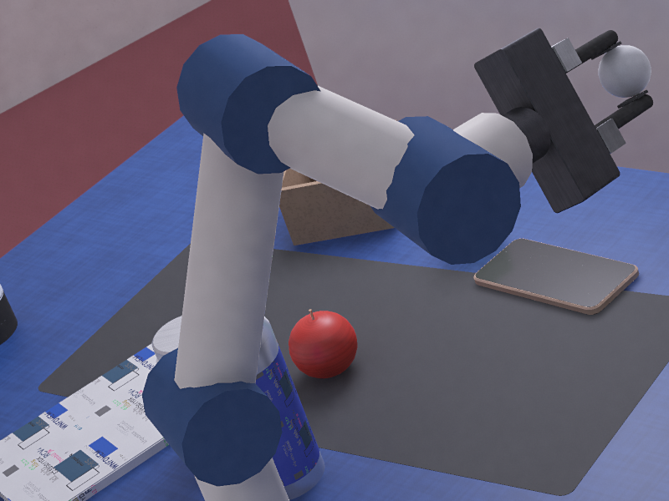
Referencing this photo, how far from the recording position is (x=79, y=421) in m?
1.748

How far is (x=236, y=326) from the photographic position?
1.325m

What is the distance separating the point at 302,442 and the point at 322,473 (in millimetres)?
43

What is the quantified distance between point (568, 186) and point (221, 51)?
26.3cm

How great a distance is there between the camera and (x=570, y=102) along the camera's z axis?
1349mm

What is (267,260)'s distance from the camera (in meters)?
1.324

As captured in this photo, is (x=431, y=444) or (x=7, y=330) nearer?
(x=431, y=444)

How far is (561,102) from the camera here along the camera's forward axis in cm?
134.2

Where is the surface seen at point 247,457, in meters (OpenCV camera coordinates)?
(-0.063, 0.149, 1.353)

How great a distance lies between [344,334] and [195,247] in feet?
1.239

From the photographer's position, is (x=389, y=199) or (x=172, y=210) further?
(x=172, y=210)

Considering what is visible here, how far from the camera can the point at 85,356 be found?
1.862 m

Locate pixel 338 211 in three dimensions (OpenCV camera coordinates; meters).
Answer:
(0.004, -0.039, 1.892)

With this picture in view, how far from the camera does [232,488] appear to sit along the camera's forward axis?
1376 mm

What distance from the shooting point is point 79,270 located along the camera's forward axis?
2020 mm

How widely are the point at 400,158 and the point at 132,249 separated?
32.79 inches

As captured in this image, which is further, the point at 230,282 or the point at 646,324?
the point at 646,324

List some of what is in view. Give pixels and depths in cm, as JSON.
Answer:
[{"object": "ball", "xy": [625, 71], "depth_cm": 140.8}]
